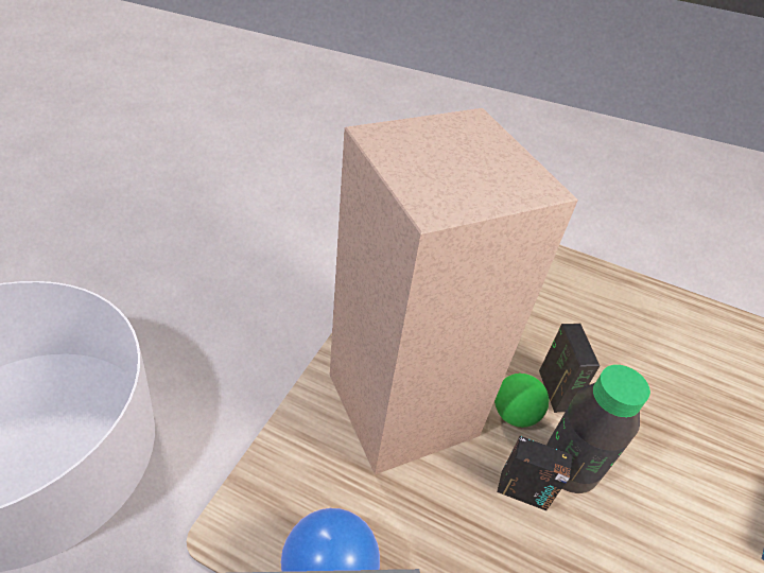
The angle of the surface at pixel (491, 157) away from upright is 90 deg.
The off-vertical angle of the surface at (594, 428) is 22 deg.
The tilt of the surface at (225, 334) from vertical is 90 deg.
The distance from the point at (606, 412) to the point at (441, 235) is 17.9 cm.
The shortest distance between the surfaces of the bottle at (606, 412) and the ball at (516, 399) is 1.2 cm.
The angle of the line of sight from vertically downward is 45 deg.
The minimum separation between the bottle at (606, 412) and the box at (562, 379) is 2.2 cm.
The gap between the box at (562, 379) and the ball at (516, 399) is 1.2 cm.
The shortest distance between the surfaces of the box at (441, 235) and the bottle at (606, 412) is 4.7 cm.
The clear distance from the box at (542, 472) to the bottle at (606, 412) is 0.6 cm.
